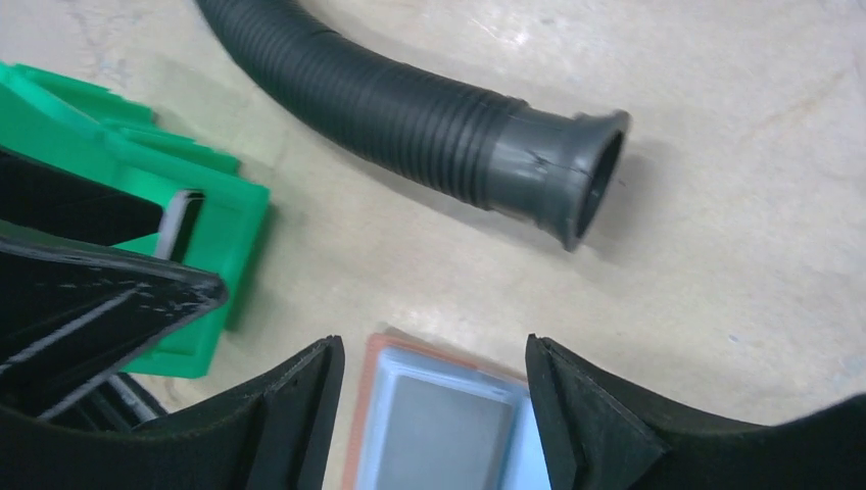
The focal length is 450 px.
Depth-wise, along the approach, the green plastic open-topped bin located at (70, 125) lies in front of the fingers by 0.113m.
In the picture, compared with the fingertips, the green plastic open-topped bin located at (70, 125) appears higher.
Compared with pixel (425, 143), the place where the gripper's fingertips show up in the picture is lower.
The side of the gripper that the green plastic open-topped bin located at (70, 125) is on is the left.
